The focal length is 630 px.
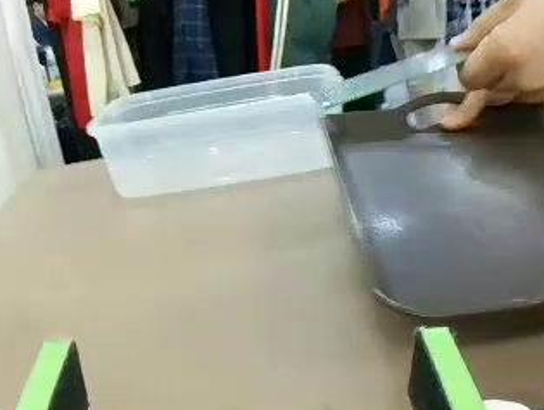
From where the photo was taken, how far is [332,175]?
761 mm

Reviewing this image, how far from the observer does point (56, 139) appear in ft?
7.614

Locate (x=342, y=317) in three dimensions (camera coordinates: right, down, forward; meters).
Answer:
(0.053, 0.084, 0.460)

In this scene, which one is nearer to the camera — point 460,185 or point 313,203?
point 460,185

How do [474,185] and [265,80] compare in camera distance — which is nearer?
[474,185]

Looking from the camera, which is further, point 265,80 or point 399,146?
point 265,80

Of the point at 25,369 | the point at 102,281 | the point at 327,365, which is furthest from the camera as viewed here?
the point at 102,281

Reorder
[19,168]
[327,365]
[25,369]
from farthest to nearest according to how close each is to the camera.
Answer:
1. [19,168]
2. [25,369]
3. [327,365]

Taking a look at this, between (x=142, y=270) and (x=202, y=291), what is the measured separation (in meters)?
0.086

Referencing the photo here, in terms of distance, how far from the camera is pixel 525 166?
53.4 centimetres

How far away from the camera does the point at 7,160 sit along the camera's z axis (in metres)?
1.887

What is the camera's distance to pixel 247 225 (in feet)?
2.145

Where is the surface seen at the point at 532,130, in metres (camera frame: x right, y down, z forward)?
(0.272, -0.074, 0.607)

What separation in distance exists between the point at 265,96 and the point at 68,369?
80.6 cm

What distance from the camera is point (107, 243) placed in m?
0.665

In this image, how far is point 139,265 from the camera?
597mm

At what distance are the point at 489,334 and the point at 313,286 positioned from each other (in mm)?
158

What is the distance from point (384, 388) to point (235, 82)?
2.069 feet

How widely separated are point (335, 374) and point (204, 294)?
166 millimetres

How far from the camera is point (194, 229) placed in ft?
2.170

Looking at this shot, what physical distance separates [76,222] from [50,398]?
653 millimetres

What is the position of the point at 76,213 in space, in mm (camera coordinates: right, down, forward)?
(-248, 13, 768)

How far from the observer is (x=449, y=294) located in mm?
376
